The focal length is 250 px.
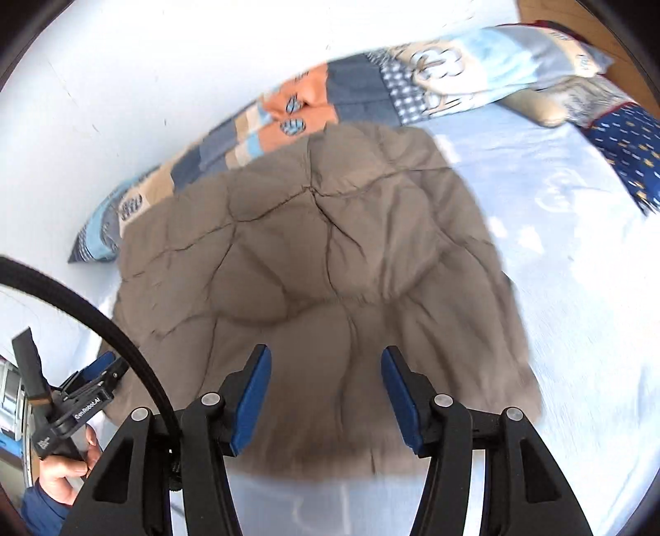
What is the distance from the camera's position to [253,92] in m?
0.721

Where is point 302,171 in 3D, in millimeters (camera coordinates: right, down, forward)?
(-21, -103, 214)

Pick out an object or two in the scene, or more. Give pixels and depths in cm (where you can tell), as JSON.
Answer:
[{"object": "navy star-print pillow", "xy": [627, 144]}, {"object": "garment", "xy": [361, 161], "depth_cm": 20.5}, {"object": "cloud-print bed sheet", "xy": [578, 268]}]

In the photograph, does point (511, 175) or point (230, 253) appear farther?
point (511, 175)

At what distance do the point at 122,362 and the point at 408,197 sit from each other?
333 millimetres

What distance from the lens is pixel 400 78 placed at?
13.45 inches

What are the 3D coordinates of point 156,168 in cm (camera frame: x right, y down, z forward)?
(-73.9, -50.9, 84.0)

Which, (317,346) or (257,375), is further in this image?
(317,346)

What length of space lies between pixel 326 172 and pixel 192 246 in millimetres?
165

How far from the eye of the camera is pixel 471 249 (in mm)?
160

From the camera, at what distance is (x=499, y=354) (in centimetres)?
12.3

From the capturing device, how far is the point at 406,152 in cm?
20.8

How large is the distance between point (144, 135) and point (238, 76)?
528 mm

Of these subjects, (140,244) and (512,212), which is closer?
(512,212)

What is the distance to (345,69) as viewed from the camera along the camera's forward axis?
1.260ft

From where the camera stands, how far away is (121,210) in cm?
59.0

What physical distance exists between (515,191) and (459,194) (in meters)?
0.153

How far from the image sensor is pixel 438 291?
0.525ft
